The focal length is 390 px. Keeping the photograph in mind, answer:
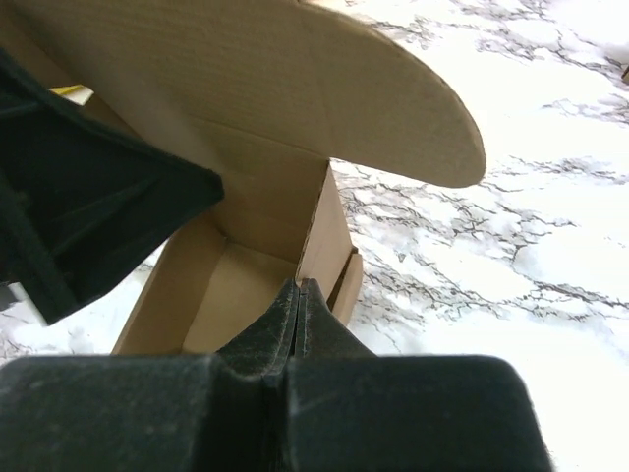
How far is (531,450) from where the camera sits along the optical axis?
0.029 m

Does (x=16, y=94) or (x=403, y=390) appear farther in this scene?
(x=16, y=94)

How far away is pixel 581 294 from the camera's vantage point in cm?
24.4

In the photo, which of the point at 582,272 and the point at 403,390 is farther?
the point at 582,272

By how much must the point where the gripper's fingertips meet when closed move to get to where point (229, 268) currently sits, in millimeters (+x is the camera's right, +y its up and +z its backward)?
(-58, -3, -132)

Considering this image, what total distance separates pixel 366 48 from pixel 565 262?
237mm

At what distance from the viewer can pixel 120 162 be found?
132 mm

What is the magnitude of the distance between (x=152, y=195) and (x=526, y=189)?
0.823 feet

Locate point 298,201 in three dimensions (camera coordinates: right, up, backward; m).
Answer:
(-0.009, 0.017, -0.177)

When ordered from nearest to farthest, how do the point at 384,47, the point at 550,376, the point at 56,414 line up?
1. the point at 56,414
2. the point at 384,47
3. the point at 550,376

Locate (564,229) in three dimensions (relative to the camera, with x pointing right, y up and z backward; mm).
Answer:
(169, 6, -262)

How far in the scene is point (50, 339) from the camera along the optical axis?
0.291 metres

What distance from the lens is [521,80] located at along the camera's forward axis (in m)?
0.313

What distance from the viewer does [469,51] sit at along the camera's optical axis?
332mm

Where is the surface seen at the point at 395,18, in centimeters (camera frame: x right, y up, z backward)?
(7.4, 20.7, -36.1)

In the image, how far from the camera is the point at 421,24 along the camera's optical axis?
1.159 feet

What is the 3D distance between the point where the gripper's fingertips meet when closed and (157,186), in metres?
0.068

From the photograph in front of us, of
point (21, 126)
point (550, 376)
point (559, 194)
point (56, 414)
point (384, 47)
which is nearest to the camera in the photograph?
point (56, 414)

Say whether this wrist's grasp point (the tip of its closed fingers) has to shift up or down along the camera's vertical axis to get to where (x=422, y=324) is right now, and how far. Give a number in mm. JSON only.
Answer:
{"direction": "down", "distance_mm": 37}

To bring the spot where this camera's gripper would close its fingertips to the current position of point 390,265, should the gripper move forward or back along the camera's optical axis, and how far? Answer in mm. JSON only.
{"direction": "forward", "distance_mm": 122}

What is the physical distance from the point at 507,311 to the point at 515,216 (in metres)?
0.068

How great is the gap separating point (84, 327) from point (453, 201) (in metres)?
0.293

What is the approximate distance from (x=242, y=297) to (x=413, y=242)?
0.418 ft

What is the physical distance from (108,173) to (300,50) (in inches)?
3.19

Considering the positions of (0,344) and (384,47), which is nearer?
(384,47)

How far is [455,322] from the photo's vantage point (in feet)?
0.820

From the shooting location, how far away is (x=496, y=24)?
339 millimetres
